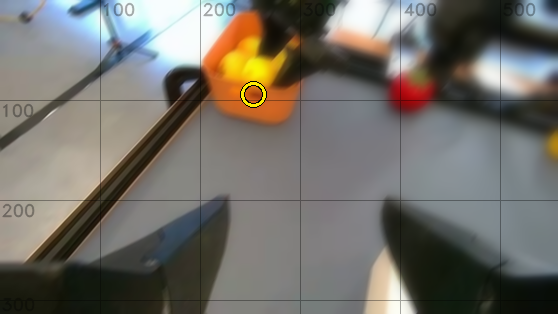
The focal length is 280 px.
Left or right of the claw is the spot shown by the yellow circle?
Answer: left
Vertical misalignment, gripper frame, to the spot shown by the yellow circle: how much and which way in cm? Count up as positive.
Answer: 0.6
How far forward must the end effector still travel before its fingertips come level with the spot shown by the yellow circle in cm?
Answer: 30.6
